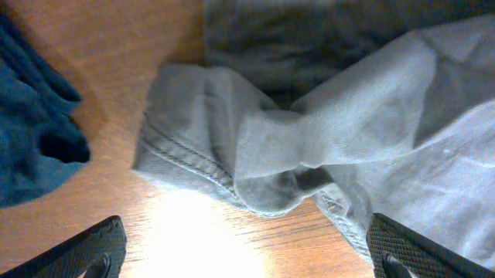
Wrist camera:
How far are the gripper fingertips from the dark garment seen at (43, 145)?
156 millimeters
How far are the gripper fingertips from the grey fabric shirt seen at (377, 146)?
93 millimeters
